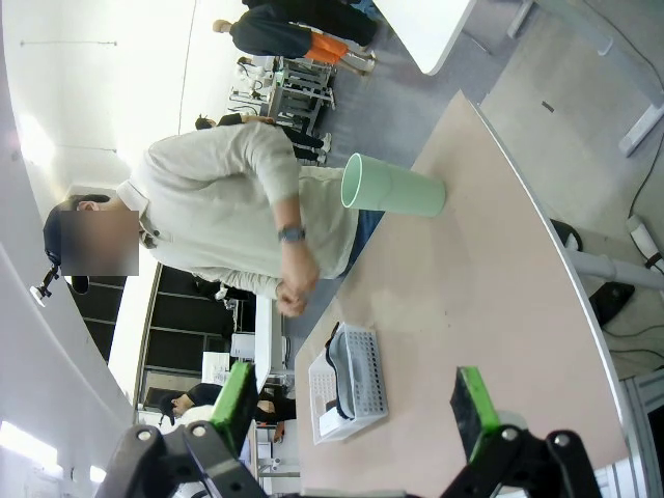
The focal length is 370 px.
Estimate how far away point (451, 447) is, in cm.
48.5
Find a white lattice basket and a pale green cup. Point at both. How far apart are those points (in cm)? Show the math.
White lattice basket: pixel (365, 379), depth: about 70.8 cm
Pale green cup: pixel (394, 187), depth: about 56.0 cm
Difference in the image plane: about 34.7 cm
Depth difference = 70.8 - 56.0 = 14.8 cm
Distance = sqrt(difference in the image plane^2 + depth difference^2) = sqrt(34.7^2 + 14.8^2) = 37.7 cm
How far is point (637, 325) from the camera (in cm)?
91.2
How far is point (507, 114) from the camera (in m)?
1.63
